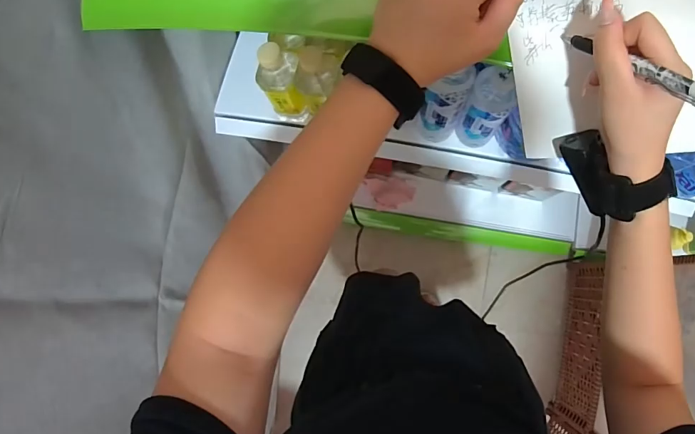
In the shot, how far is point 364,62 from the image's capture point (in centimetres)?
27.7

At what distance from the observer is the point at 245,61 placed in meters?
0.76

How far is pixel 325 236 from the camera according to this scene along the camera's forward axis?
0.29 m

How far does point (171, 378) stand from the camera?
0.24 metres

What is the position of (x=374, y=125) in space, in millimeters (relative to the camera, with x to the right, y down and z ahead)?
(16, -57, 273)

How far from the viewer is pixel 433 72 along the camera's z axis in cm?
26.4

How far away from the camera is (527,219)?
116.3 cm

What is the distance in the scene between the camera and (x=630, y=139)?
232mm

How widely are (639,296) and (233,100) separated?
69.3 centimetres

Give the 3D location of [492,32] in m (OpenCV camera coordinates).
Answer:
(0.085, -0.115, 0.242)

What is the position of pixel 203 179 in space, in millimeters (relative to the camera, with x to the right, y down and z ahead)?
(-255, -63, 734)

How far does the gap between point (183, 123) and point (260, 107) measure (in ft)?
0.53

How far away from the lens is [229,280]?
26.5cm

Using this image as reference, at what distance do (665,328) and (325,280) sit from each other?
1.15 metres

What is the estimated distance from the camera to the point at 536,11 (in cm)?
26.3
